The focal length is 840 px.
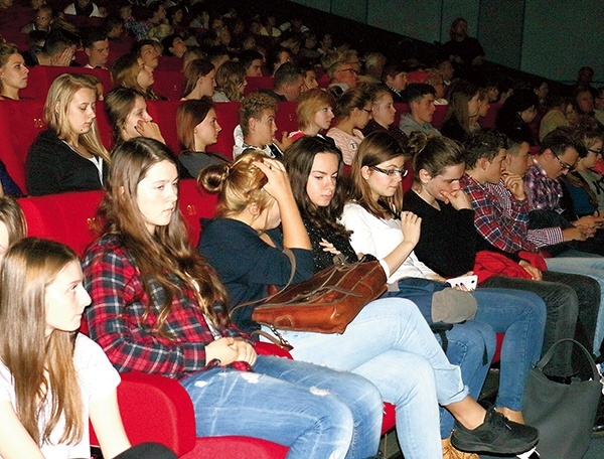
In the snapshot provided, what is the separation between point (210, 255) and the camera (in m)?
2.22

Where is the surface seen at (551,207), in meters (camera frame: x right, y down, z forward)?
(1.23, -0.11, 4.16)

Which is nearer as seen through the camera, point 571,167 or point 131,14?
point 571,167

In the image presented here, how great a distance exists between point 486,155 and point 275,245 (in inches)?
57.4

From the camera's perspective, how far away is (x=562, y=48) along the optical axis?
33.0 feet

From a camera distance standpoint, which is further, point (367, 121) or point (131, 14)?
point (131, 14)

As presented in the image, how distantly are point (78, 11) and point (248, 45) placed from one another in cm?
159

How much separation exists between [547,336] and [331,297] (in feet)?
4.15

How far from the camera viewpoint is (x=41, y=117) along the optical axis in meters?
3.25

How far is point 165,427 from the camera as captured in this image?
1701mm

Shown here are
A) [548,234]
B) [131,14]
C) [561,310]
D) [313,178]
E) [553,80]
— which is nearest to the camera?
[313,178]

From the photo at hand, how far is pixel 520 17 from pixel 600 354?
298 inches

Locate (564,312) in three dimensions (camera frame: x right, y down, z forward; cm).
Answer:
(96, 30, 309)

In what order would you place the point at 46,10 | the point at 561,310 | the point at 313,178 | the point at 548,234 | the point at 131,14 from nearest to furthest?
the point at 313,178, the point at 561,310, the point at 548,234, the point at 46,10, the point at 131,14

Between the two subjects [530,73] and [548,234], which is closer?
[548,234]

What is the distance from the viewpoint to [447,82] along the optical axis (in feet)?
27.0

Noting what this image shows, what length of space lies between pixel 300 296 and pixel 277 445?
0.44 metres

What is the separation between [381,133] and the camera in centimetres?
293

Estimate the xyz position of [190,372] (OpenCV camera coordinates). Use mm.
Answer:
(-253, 327, 1916)

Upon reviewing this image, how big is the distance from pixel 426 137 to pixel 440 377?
1359 millimetres

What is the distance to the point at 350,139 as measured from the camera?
4289mm

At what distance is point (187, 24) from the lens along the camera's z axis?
9.20 m

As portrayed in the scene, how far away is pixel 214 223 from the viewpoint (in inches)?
87.8
